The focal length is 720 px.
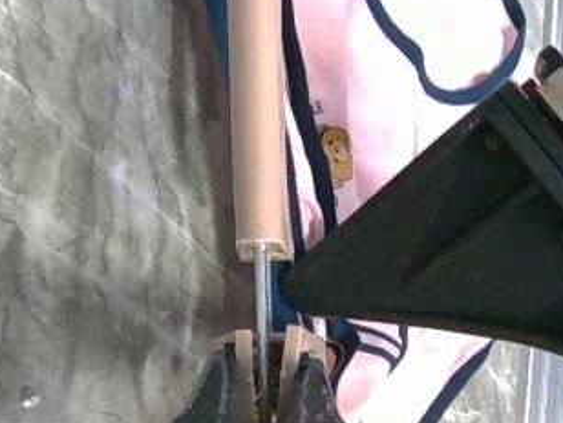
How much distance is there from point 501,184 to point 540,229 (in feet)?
0.049

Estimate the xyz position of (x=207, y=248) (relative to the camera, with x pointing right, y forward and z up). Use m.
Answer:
(-0.023, 0.223, -0.012)

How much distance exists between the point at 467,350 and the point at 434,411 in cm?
3.3

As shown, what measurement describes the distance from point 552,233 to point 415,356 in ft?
0.402

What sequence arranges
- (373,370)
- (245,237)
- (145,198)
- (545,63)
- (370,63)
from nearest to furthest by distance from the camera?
(245,237) < (545,63) < (145,198) < (373,370) < (370,63)

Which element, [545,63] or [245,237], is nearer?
[245,237]

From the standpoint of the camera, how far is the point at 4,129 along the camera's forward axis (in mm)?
183

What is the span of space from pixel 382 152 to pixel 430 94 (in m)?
0.045

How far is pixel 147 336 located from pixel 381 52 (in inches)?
5.85

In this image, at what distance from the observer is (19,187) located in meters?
0.184

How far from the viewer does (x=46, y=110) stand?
19.1 centimetres

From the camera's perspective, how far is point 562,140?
0.543 ft

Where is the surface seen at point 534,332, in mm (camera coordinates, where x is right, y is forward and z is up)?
(64, 177, -31)

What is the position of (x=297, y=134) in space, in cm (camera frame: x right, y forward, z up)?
(0.6, 24.7, 2.6)

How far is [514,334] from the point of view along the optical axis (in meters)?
0.179

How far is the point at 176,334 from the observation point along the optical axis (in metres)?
0.212

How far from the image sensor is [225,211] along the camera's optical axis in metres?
0.230

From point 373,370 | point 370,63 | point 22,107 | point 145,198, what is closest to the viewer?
point 22,107

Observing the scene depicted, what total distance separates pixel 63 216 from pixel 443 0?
0.677 feet

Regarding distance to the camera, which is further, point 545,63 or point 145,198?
point 145,198

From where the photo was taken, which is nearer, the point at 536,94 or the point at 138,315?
the point at 536,94

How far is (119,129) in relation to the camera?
0.206 meters

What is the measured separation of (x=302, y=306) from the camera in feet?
0.672
